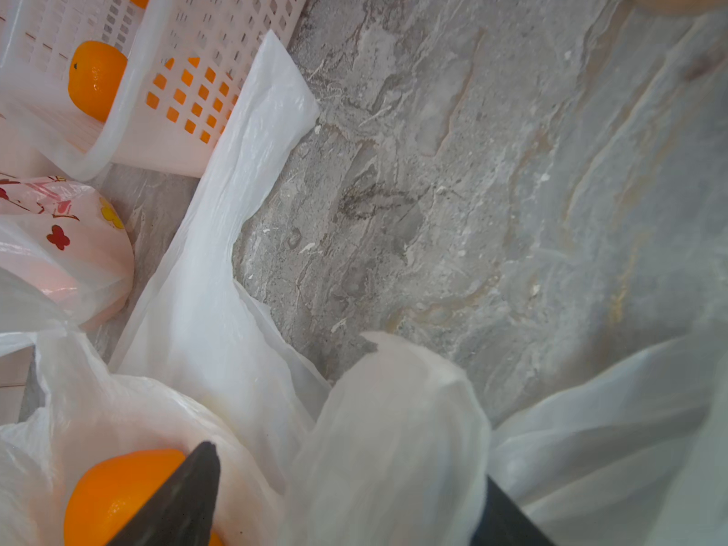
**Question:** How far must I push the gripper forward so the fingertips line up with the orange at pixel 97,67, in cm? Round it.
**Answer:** About 31 centimetres along the axis.

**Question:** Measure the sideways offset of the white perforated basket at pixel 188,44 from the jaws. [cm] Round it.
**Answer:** For the white perforated basket at pixel 188,44: 8 centimetres to the left.

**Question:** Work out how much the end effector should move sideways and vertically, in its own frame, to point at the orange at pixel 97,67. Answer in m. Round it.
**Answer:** Aligning the claw with the orange at pixel 97,67 in the gripper frame takes 0.24 metres to the left and 0.13 metres up.

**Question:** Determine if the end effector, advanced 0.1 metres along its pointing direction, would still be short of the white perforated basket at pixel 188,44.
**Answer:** yes

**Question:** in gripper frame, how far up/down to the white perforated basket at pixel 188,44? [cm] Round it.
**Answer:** In gripper coordinates, the vertical correction needed to align with the white perforated basket at pixel 188,44 is 12 centimetres up.

